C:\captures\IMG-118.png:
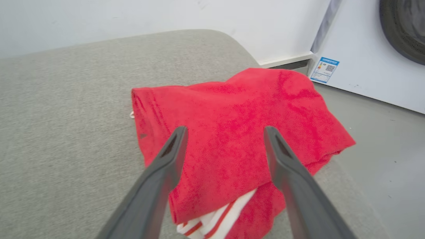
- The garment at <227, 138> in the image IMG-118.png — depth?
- 18.6 cm.
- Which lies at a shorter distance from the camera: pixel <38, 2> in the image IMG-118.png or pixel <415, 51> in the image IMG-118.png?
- Pixel <38, 2> in the image IMG-118.png.
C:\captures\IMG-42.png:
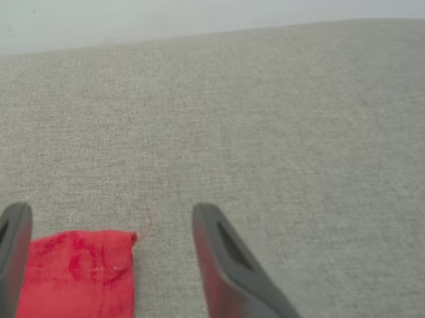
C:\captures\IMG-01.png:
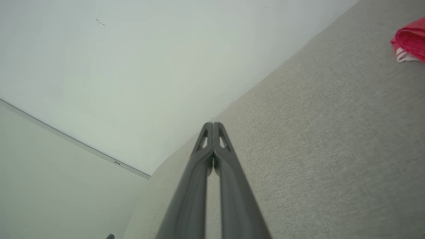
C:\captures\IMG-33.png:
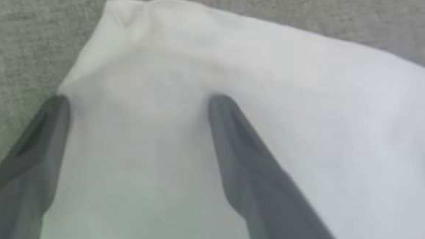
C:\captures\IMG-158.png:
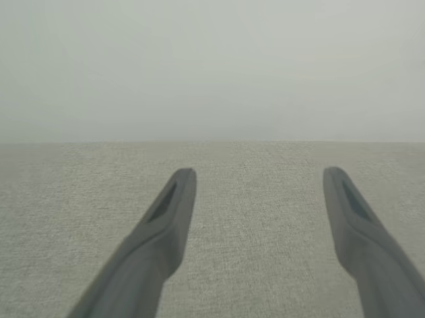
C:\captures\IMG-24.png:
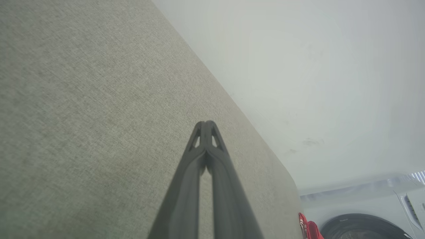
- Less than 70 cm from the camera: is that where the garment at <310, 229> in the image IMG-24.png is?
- Yes.
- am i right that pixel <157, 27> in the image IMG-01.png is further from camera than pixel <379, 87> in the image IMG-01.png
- Yes.
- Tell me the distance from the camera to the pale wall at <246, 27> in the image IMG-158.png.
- 49.0 cm.
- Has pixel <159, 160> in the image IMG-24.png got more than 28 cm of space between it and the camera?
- No.
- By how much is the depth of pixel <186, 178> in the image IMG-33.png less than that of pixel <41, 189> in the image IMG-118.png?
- 6.0 cm.
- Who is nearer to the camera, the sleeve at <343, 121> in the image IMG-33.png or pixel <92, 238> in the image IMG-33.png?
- Pixel <92, 238> in the image IMG-33.png.
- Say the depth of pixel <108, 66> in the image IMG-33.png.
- 9.8 cm.
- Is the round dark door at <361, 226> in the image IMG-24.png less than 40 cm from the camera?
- No.
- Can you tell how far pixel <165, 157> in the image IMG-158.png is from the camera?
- 35.0 cm.
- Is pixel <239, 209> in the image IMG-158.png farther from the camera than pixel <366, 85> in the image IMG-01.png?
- Yes.
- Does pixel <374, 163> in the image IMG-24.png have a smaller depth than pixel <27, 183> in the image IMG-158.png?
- No.
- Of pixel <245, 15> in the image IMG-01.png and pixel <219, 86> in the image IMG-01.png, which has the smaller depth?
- Pixel <245, 15> in the image IMG-01.png.
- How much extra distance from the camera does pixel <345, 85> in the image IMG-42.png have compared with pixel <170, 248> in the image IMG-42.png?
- 11.5 cm.
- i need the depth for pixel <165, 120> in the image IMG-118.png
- 19.3 cm.
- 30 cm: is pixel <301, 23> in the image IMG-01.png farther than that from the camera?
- Yes.
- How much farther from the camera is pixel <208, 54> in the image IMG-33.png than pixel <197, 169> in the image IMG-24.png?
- 3.5 cm.
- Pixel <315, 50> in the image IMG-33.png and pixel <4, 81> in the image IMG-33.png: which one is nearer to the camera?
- Pixel <4, 81> in the image IMG-33.png.
